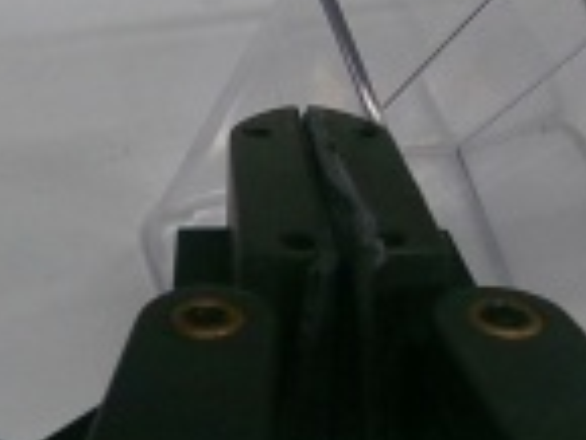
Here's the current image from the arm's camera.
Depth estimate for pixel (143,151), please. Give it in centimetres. 19.8
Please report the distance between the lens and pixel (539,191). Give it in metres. 0.234
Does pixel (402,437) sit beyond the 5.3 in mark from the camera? No.
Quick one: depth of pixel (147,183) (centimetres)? 19.6
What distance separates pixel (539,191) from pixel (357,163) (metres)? 0.148
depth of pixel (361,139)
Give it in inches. 4.1
